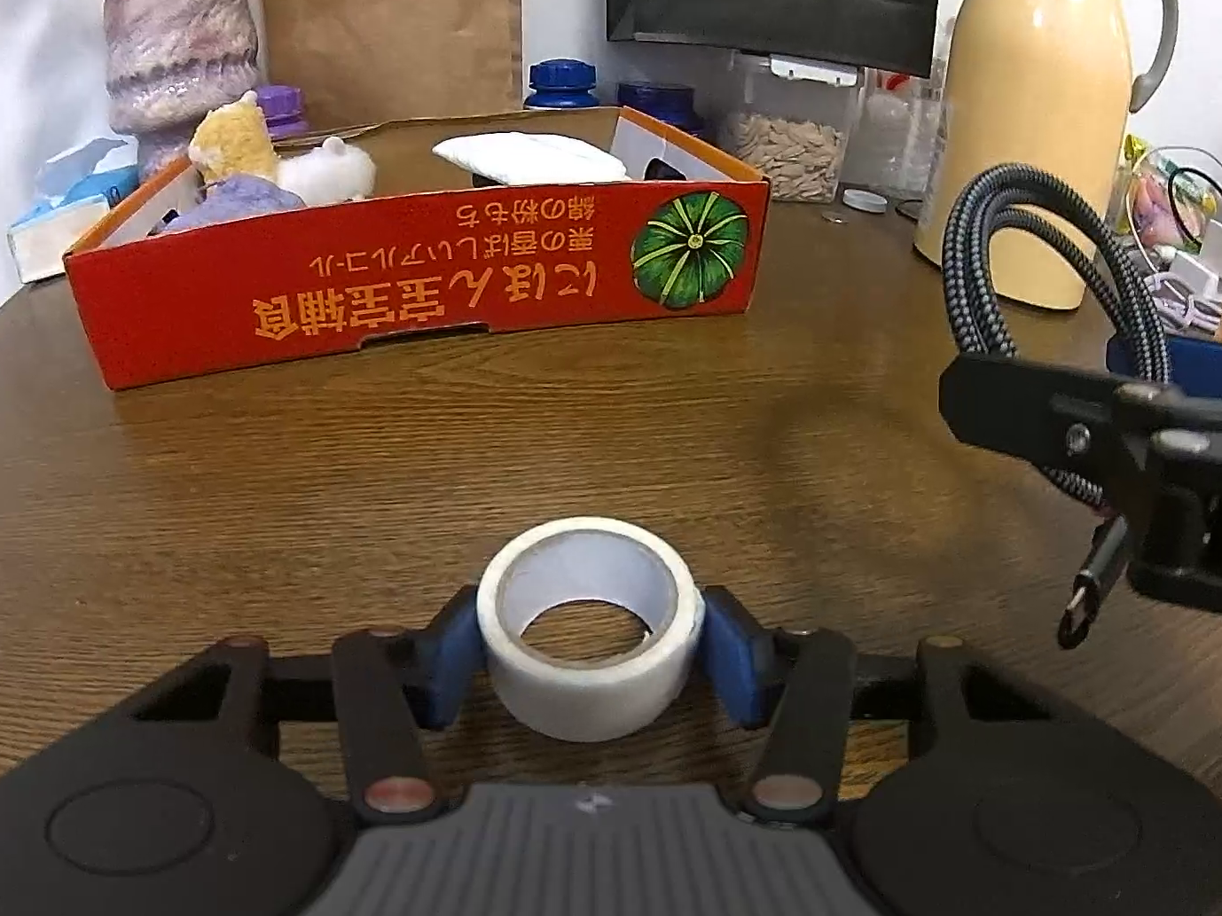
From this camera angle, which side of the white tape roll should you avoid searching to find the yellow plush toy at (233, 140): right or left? right
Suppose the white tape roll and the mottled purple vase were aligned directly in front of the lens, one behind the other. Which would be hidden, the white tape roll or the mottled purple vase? the mottled purple vase
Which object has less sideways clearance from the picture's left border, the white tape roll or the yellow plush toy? the yellow plush toy
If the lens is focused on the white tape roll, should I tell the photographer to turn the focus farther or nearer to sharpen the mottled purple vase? farther
